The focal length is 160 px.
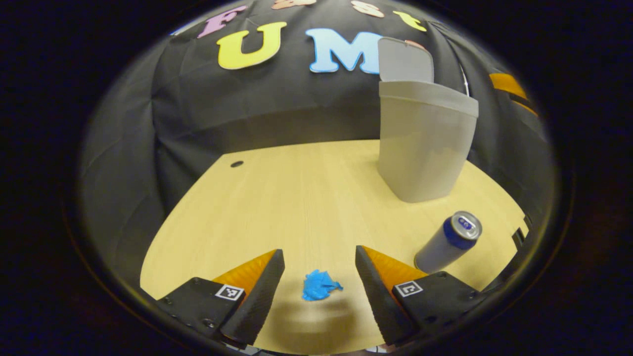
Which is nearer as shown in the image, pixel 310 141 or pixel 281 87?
pixel 281 87

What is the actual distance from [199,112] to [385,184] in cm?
91.7

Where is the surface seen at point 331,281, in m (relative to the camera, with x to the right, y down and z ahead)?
(0.024, 0.166, 0.191)

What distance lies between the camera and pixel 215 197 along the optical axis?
0.403 meters

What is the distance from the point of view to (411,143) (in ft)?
0.870

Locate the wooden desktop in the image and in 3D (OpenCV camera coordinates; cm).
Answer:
(296,198), at (-4.6, 4.3, 38.6)

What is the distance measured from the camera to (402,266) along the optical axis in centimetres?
9.2

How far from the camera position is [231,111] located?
2.027 feet

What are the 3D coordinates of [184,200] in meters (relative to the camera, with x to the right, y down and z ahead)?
(-0.445, 0.067, 0.398)

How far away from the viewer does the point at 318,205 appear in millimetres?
357

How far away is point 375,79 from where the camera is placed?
56.6 centimetres

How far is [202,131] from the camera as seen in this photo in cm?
64.9

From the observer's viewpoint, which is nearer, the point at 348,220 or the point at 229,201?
the point at 348,220

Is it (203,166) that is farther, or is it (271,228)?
(203,166)

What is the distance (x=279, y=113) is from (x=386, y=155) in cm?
53.0

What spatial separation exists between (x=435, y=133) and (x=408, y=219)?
21.1cm

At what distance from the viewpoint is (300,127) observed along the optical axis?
710 mm
